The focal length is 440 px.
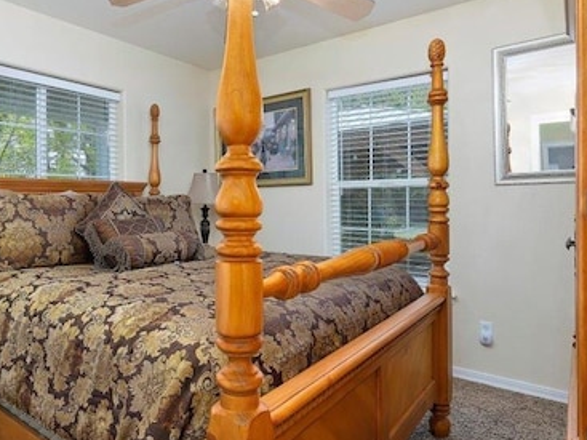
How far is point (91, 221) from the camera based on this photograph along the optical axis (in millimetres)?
2262

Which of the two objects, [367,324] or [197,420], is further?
[367,324]

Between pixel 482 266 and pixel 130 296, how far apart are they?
7.70 feet

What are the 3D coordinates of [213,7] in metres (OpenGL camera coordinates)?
(-0.54, 1.42, -2.87)

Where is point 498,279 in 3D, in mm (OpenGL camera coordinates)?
(1240, -361, -2993)

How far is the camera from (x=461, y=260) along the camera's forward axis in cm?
310

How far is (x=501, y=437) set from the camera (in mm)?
2357

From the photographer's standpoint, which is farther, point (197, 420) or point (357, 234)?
point (357, 234)

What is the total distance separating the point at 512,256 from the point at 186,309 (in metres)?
2.30

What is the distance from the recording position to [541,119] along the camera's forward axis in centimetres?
285

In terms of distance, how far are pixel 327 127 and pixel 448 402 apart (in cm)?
210

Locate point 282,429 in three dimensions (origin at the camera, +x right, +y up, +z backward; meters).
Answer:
(-0.03, -0.48, -1.05)

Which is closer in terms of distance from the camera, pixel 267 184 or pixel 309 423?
pixel 309 423

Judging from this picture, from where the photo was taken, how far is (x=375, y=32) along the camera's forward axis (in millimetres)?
3284

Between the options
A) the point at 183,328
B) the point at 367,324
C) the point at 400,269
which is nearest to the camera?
the point at 183,328

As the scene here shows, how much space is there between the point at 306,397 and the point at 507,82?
255 centimetres

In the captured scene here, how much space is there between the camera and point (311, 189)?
364 centimetres

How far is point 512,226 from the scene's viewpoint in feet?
9.64

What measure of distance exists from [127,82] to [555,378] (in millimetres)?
3491

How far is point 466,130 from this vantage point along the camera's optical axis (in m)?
3.04

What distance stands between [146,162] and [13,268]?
1.68 m

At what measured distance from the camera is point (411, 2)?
9.57 ft

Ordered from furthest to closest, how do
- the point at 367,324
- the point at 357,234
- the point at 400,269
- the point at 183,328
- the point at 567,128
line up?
the point at 357,234 > the point at 567,128 > the point at 400,269 > the point at 367,324 > the point at 183,328
